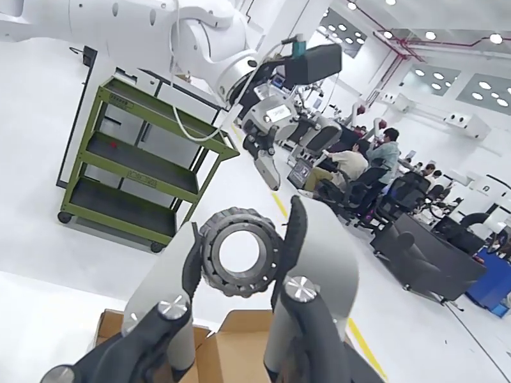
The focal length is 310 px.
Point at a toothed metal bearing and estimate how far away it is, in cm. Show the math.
Pixel: (251, 281)
Endpoints: (241, 209), (241, 295)
Apparent span = 295 - 209 = 86 px
Actual span ≈ 3.5 cm
Depth = focal length · actual span / apparent span = 310 · 3.5 / 86 = 12.6 cm
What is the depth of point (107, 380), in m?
0.066
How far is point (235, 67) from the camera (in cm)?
40.1
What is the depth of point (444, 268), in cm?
277.3
